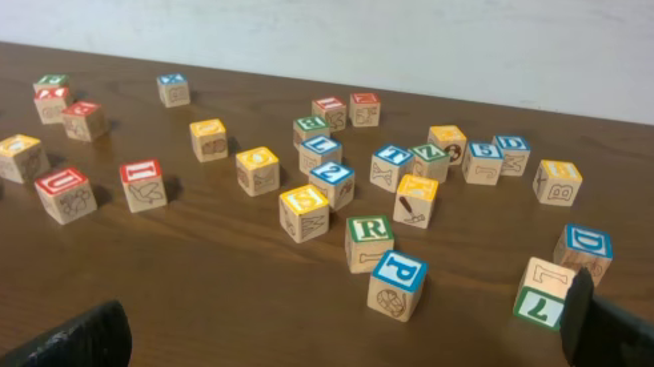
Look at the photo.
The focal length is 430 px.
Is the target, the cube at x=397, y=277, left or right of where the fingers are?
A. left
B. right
B
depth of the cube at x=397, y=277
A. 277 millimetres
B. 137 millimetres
A
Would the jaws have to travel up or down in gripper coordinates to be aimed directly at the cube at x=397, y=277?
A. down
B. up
A
